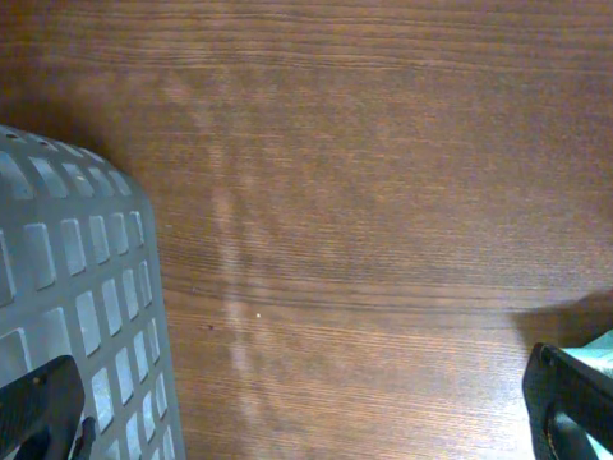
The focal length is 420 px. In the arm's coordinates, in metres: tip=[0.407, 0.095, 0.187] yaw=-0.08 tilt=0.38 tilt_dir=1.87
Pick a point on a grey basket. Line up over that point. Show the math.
Grey basket: at (12, 267)
Where the gripper would land: (333, 250)
Error right in the picture: about -0.105 m
Error up in the picture: about 0.015 m (measured in the arm's xy plane; from this camera angle, the point appears below the landing spot)
Picture right, in the arm's axes = (cos(yaw), sin(yaw)) = (cos(-0.08), sin(-0.08)) = (0.997, -0.080)
Picture up, in the arm's axes = (-sin(yaw), cos(yaw)) = (0.080, 0.997)
Move = error right * picture right + error up * picture up = -0.105 * (0.997, -0.080) + 0.015 * (0.080, 0.997) = (-0.103, 0.023) m
New position = tip + move = (0.407, 0.095) + (-0.103, 0.023) = (0.304, 0.118) m
Distance to move = sqrt((-0.103)^2 + 0.023^2) = 0.106 m
Lined up already (within 0.02 m)? 0.106 >= 0.02, so no
